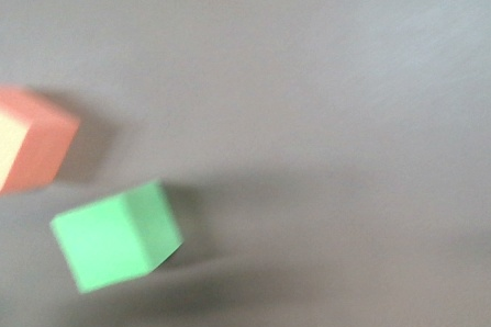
Operator: The green block located at column 115, row 236 less wide than 4 centimetres? True or false?
Robot: False.
Operator: How long do you think the green block located at column 115, row 236 is?
Robot: 8.9 centimetres, roughly.
